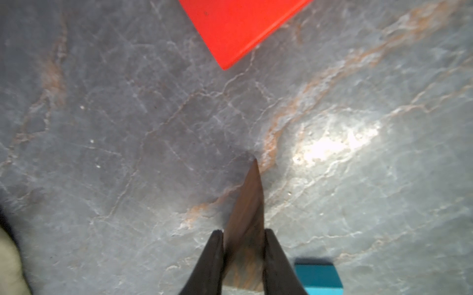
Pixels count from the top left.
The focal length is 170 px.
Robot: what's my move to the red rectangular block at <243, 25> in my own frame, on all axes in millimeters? 1 right, then 96 up, then 4 forward
